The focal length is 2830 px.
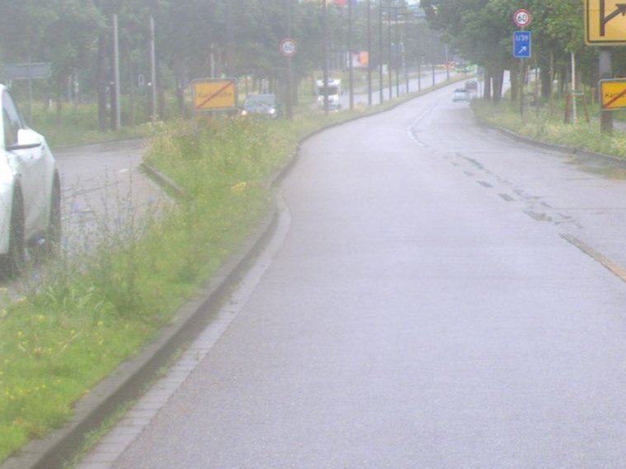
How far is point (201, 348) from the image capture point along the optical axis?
15.6m

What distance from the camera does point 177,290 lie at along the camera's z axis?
18.0 meters

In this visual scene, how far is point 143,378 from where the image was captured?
1361 cm

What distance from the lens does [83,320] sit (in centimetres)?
1508

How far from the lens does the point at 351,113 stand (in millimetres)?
63306

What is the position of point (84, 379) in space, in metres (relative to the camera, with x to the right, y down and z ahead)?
(-1.04, 0.65, 13.03)

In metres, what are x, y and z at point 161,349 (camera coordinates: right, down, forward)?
(-0.77, 0.59, 14.63)

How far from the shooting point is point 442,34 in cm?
6957

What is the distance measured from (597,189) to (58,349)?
55629mm

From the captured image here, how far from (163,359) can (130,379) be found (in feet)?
3.21

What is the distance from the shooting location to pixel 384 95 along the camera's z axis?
63.0 metres

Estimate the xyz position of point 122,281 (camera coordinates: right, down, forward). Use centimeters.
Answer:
(-107, 27, 1606)

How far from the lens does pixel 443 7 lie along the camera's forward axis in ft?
228

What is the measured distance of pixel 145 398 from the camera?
515 inches
